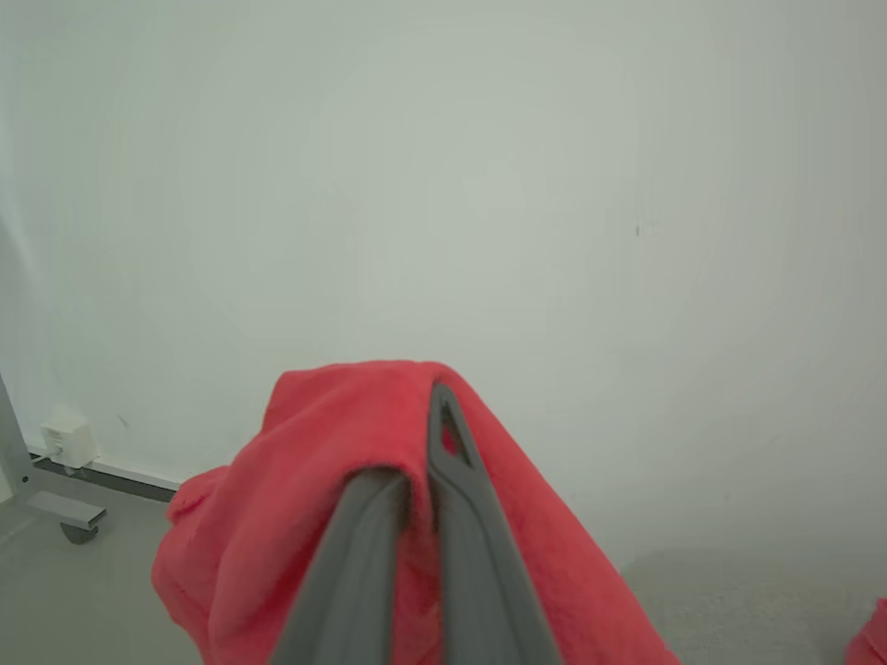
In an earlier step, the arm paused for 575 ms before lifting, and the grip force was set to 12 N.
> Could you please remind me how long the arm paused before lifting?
The arm paused for 575 ms before lifting.
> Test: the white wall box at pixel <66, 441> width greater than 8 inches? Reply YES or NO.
NO
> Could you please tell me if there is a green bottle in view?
No, there is no green bottle in view.
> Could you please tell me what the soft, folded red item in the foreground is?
A piece of cloth
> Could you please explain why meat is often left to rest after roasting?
Resting helps the meat hold on to its juices when it is sliced.
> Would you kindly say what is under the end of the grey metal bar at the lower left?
A dark caster wheel
